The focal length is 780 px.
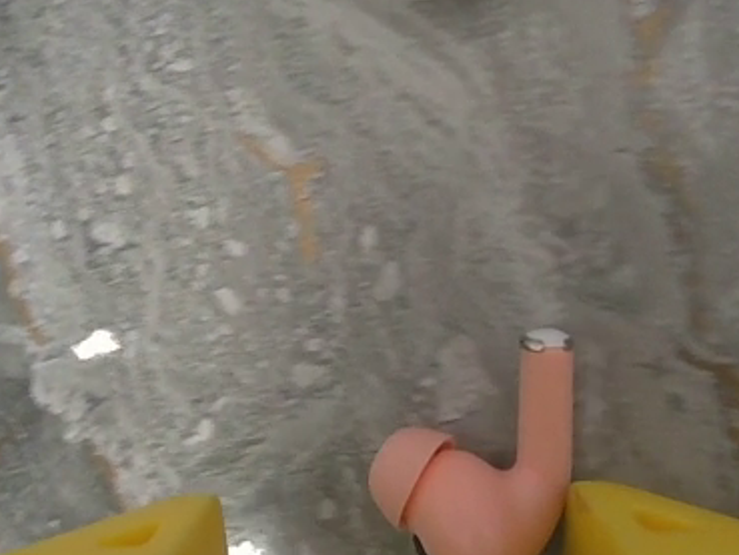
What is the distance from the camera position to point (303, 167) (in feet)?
0.353

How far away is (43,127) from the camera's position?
12.2 cm

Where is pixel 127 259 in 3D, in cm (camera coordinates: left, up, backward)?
(3.6, 0.3, -11.7)

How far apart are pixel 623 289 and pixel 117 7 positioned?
8.4 centimetres

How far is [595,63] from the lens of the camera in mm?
94

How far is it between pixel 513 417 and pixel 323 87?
5.1 centimetres

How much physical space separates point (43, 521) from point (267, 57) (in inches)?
3.11

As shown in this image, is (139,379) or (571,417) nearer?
(571,417)

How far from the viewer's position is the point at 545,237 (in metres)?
0.097

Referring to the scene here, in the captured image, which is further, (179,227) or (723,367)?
(179,227)

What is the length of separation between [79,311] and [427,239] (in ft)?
0.184

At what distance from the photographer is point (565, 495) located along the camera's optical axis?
9.3cm

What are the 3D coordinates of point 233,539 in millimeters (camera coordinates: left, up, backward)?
(19, -37, -112)

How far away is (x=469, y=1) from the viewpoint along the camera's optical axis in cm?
9.9

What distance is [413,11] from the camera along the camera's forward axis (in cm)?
10.2

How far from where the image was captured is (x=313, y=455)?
0.355 feet

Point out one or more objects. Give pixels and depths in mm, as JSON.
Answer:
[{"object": "desk", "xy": [245, 209], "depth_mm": 111}]
